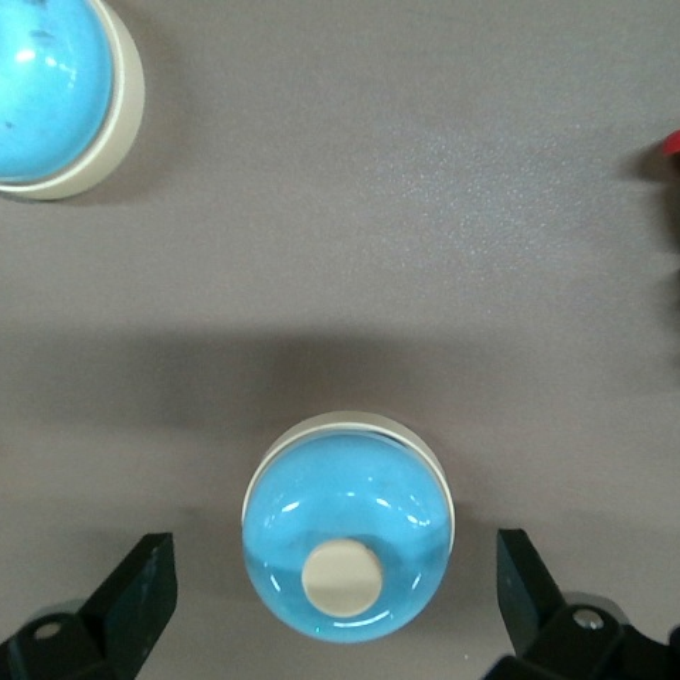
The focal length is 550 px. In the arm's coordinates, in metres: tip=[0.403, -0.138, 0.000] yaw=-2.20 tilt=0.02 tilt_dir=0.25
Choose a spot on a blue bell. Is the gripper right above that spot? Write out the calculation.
Blue bell: pixel (347, 527)
Spot straight below the gripper: (335, 541)
Offset right in the picture ≈ 0.005 m
Offset up in the picture ≈ 0.016 m
Picture right, in the arm's axes = (cos(yaw), sin(yaw)) = (cos(-2.20), sin(-2.20)) = (-0.589, -0.808)
Picture up, in the arm's axes = (-sin(yaw), cos(yaw)) = (0.808, -0.589)
Move = offset right · picture right + offset up · picture up = 0.005 · (-0.589, -0.808) + 0.016 · (0.808, -0.589) = (0.010, -0.013) m
Goal = tip + move = (0.403, -0.138) + (0.010, -0.013) = (0.413, -0.151) m
Length of the move = √(0.010² + (-0.013)²) = 0.016 m
Lined up (within 0.02 m)? 0.016 < 0.02, so yes
